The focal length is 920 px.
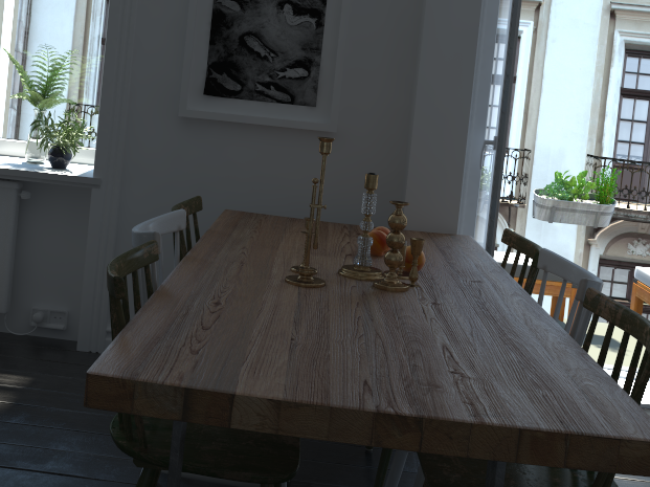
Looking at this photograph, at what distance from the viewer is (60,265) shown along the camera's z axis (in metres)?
4.18

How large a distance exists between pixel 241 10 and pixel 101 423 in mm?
1774

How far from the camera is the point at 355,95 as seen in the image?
3.94 meters

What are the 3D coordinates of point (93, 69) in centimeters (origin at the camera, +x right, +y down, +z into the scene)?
(-113, -85, 440)

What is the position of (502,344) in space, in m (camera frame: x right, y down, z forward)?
(0.40, 0.22, 2.19)

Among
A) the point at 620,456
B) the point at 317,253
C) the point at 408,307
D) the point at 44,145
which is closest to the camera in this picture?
the point at 620,456

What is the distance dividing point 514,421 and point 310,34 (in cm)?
256

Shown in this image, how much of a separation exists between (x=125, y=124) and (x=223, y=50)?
53 cm

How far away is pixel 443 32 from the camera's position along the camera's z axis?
12.1 ft

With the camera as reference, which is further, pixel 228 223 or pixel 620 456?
pixel 228 223

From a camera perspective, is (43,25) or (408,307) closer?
(408,307)

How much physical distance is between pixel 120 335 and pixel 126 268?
1.12ft

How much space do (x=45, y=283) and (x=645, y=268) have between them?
3545 millimetres

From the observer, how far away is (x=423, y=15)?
3.75 m

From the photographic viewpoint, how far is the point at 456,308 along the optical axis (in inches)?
98.4

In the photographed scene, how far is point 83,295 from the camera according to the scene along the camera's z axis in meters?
4.06

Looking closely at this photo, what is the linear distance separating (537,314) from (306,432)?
3.47ft

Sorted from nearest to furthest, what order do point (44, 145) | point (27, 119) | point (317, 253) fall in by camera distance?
1. point (317, 253)
2. point (44, 145)
3. point (27, 119)

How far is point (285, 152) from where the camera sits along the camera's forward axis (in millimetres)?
3985

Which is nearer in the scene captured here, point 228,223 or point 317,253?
point 317,253

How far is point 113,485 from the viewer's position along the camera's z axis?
9.43 ft

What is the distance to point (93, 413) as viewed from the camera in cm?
342

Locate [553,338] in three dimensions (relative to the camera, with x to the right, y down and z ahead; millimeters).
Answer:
(540, 221, 2279)
